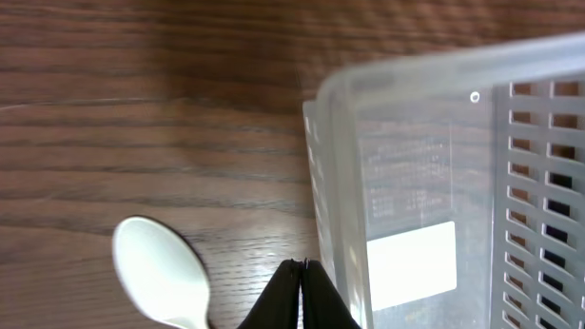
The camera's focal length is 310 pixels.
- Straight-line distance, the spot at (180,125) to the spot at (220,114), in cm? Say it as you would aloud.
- two centimetres
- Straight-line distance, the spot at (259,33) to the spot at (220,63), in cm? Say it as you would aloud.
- two centimetres
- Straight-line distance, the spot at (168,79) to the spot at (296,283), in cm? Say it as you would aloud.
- ten centimetres
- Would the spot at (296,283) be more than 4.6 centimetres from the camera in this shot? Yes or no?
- yes
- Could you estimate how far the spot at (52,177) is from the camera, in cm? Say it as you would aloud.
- fourteen centimetres
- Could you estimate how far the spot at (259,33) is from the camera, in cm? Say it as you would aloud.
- fourteen centimetres
